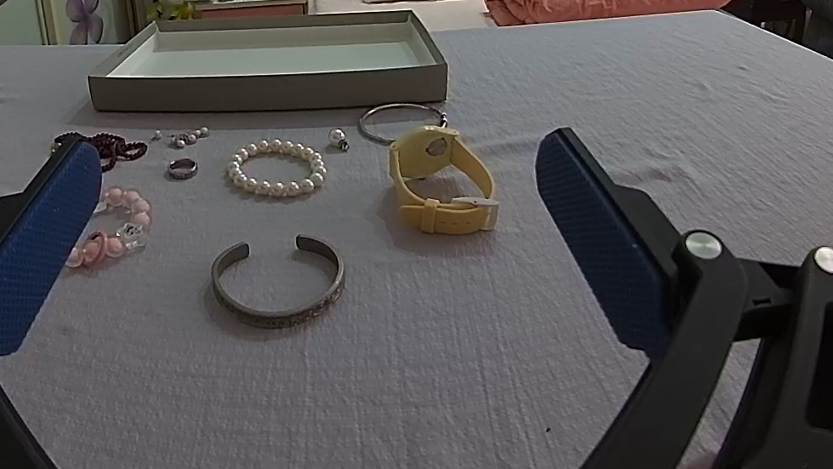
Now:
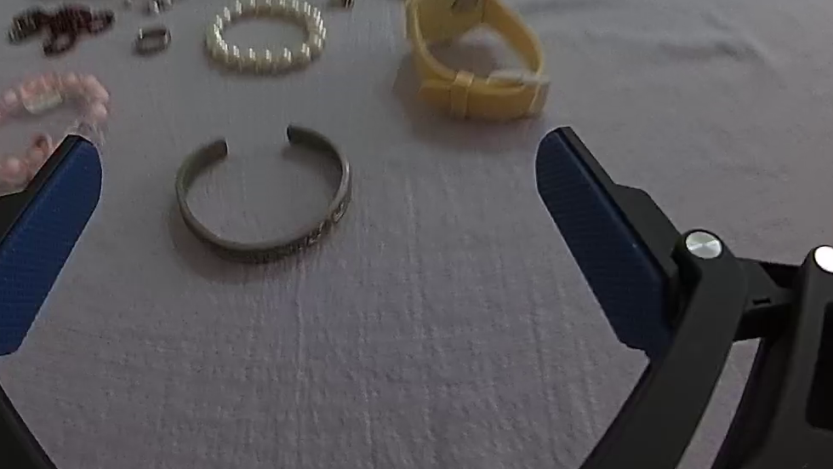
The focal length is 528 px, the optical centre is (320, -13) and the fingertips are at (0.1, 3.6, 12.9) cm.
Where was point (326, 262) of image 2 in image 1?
[326, 328]
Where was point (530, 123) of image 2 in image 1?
[484, 236]
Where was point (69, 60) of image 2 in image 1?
[109, 176]
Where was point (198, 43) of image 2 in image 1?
[221, 173]
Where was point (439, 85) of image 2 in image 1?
[413, 207]
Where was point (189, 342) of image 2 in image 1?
[222, 379]
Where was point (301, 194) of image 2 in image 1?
[307, 282]
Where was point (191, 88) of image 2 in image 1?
[216, 206]
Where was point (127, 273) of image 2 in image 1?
[171, 333]
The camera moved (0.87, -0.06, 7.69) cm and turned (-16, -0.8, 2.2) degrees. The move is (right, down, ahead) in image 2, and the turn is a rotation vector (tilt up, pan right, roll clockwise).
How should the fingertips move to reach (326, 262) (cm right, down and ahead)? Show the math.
Match in image 1: (326, 328)
Lens distortion: too large to triangulate
Estimated depth: about 16.3 cm
Right of the camera: about 0.2 cm
Down from the camera: about 9.4 cm
Offset = (right, down, depth) - fingertips = (0.2, 9.4, 16.3) - (0.1, 3.6, 12.9) = (0.1, 5.8, 3.4) cm
Is that point where the fingertips would close? no
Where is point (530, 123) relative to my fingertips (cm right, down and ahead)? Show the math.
Match in image 1: (484, 236)
Lens distortion: too large to triangulate
Estimated depth: about 21.0 cm
Right of the camera: about 9.1 cm
Down from the camera: about 5.9 cm
Offset = (right, down, depth) - fingertips = (9.1, 5.9, 21.0) - (0.1, 3.6, 12.9) = (9.0, 2.3, 8.1) cm
Is that point where the fingertips would close? no
